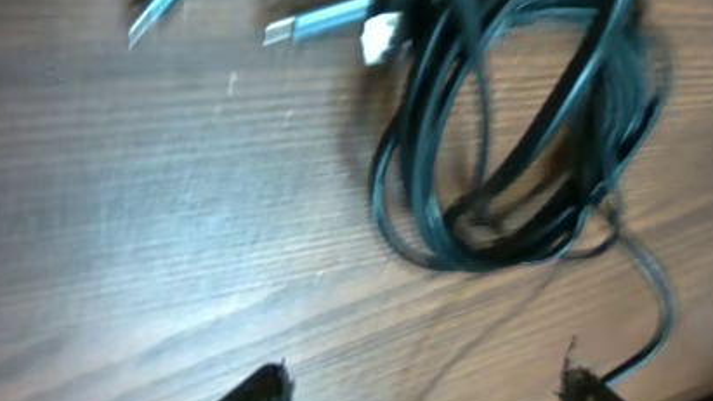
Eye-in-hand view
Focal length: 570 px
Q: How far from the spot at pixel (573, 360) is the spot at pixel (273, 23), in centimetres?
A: 24.4cm.
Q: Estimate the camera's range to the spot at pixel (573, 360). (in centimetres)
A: 30.0cm.
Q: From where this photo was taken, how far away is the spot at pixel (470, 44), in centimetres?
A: 16.0cm.
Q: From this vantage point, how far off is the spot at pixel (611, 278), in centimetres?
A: 27.2cm.
